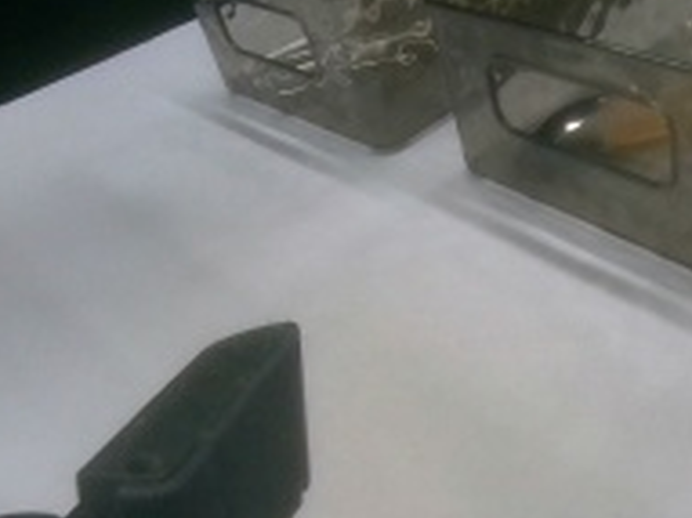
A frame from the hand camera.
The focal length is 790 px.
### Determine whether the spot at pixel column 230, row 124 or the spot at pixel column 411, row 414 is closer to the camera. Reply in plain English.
From the camera's viewpoint, the closer of the spot at pixel column 230, row 124 and the spot at pixel column 411, row 414 is the spot at pixel column 411, row 414.

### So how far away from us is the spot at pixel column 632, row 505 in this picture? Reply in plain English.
The estimated depth of the spot at pixel column 632, row 505 from the camera is 0.194 metres.

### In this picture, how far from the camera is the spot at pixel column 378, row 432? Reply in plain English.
The spot at pixel column 378, row 432 appears at a camera distance of 0.241 metres.

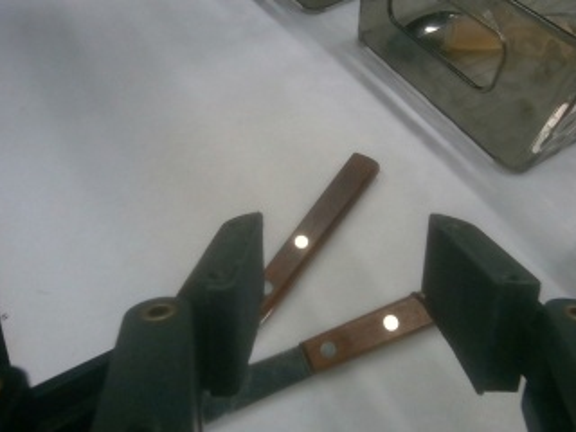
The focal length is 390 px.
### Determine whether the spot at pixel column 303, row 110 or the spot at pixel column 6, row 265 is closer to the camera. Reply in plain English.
From the camera's viewpoint, the closer of the spot at pixel column 303, row 110 and the spot at pixel column 6, row 265 is the spot at pixel column 6, row 265.

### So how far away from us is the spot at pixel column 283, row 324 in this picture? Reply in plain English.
The estimated depth of the spot at pixel column 283, row 324 from the camera is 0.167 metres.

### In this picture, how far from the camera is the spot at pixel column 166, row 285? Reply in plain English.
The spot at pixel column 166, row 285 appears at a camera distance of 0.181 metres.

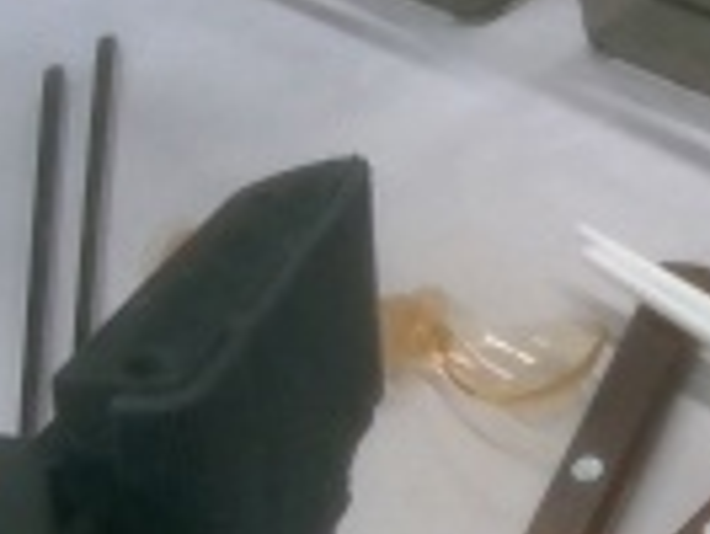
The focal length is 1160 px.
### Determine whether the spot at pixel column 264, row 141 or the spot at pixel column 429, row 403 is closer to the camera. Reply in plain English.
From the camera's viewpoint, the closer of the spot at pixel column 264, row 141 and the spot at pixel column 429, row 403 is the spot at pixel column 429, row 403.

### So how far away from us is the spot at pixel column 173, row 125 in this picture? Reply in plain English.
The estimated depth of the spot at pixel column 173, row 125 from the camera is 0.390 metres.

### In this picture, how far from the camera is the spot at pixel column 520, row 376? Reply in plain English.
The spot at pixel column 520, row 376 appears at a camera distance of 0.265 metres.

